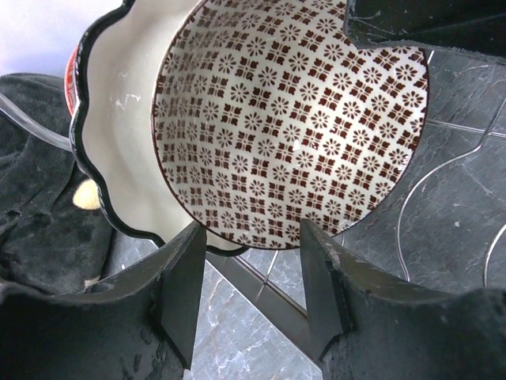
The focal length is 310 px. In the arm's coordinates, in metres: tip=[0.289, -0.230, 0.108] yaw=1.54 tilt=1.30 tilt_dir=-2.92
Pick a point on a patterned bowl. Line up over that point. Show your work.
Patterned bowl: at (283, 124)
Going straight down, the gripper lands at: (252, 229)
Offset right in the image ≈ 0.011 m
Offset up in the image ≈ 0.059 m
Image right, in the arm's axes = (cos(yaw), sin(yaw)) = (cos(1.54), sin(1.54)) = (0.031, 1.000)
Image up, in the arm's axes = (-sin(yaw), cos(yaw)) = (-1.000, 0.031)
Move = offset right * image right + offset up * image up = 0.011 * (0.031, 1.000) + 0.059 * (-1.000, 0.031) = (-0.059, 0.013) m
Goal = tip + move = (0.289, -0.230) + (-0.059, 0.013) = (0.230, -0.217) m
Length of the move = sqrt((-0.059)^2 + 0.013^2) = 0.060 m
Lined up to begin with (within 0.02 m)? 0.060 >= 0.02, so no
